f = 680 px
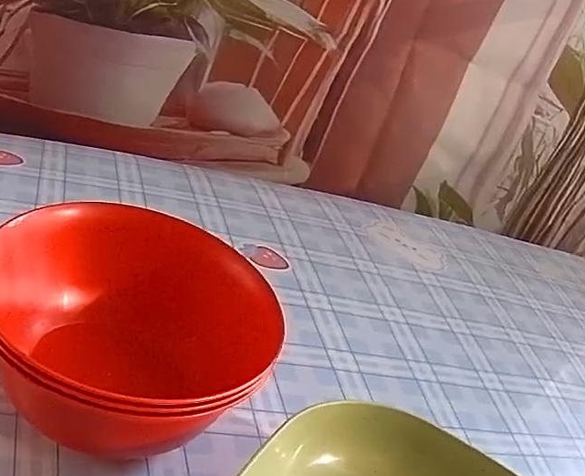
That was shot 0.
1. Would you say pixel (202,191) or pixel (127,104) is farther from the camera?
Pixel (127,104).
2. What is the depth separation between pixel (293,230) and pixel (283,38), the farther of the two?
12.5 cm.
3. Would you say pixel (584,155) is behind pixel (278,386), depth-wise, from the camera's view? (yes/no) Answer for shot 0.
Yes.
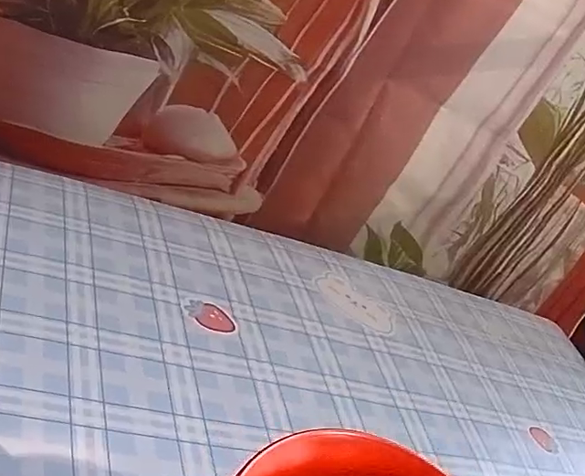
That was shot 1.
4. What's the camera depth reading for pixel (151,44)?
52.4 cm.
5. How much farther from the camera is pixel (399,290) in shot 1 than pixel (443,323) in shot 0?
12.8 cm.
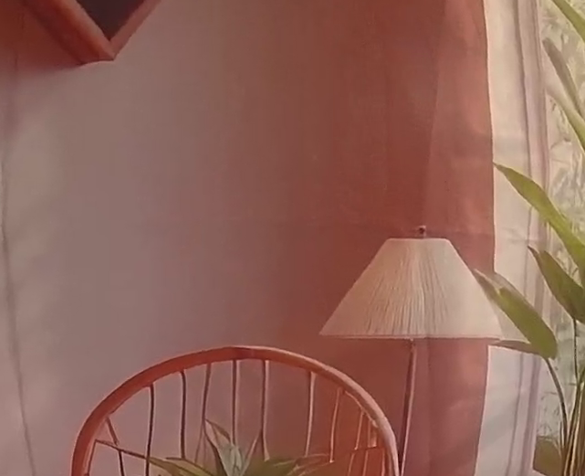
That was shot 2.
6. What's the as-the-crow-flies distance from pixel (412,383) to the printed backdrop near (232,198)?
31.3 cm.
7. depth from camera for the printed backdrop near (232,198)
77.2 cm.
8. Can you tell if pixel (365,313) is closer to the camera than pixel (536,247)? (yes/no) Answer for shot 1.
Yes.
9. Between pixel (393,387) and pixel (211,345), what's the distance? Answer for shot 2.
23.2 cm.
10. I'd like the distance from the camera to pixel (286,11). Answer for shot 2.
78.6 cm.
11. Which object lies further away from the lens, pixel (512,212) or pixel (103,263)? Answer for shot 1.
Pixel (512,212).
